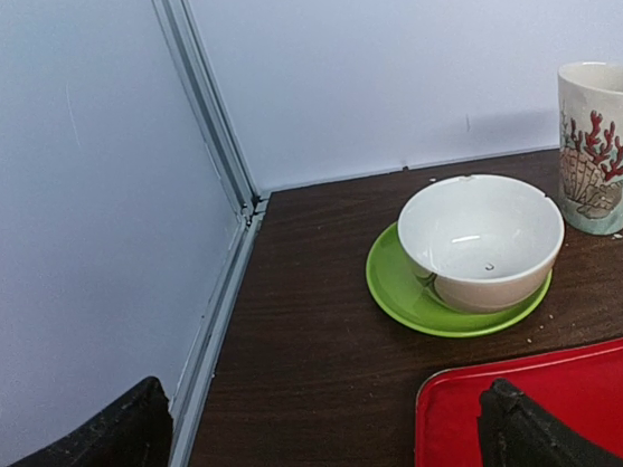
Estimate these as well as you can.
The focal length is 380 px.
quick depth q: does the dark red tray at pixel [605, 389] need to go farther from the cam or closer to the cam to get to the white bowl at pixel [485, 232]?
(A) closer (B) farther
(B) farther
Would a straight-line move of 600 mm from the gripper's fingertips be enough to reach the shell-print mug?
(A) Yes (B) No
(A) Yes
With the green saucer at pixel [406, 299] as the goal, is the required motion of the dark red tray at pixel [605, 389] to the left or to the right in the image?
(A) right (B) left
(B) left
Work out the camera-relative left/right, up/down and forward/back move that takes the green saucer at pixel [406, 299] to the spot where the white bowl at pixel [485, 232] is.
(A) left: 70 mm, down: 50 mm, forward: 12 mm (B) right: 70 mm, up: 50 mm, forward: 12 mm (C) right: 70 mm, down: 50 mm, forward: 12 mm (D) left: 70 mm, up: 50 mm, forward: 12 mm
(B) right: 70 mm, up: 50 mm, forward: 12 mm
